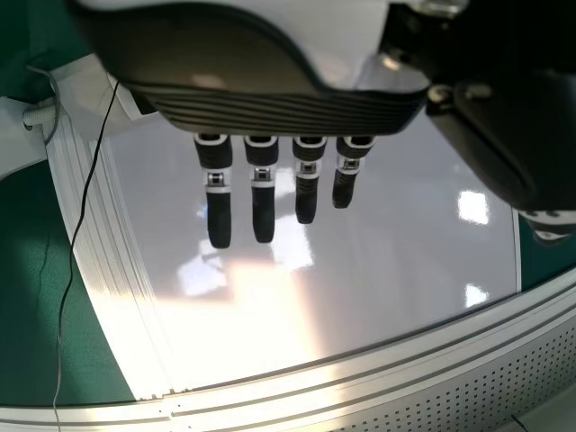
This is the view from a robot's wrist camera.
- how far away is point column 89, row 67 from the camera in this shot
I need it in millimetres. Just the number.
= 388
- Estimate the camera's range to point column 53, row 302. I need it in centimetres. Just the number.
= 48.7
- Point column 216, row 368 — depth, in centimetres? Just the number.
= 50.9
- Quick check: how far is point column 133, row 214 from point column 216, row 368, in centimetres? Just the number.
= 26.8
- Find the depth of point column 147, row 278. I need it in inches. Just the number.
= 19.0
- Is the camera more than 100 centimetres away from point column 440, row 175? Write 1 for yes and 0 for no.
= 0
